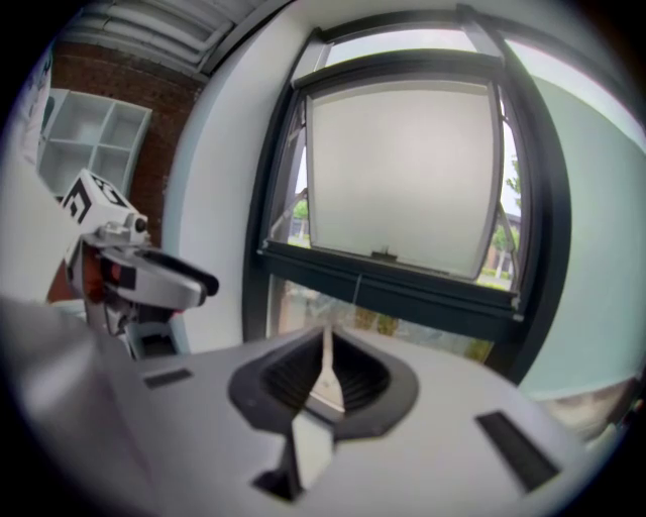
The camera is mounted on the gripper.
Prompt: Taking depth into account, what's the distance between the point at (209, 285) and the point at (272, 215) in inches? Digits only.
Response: 18.3

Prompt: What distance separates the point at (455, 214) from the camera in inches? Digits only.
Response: 18.2

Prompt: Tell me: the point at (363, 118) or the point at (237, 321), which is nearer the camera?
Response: point at (363, 118)

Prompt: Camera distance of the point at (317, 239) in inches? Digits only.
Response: 32.7

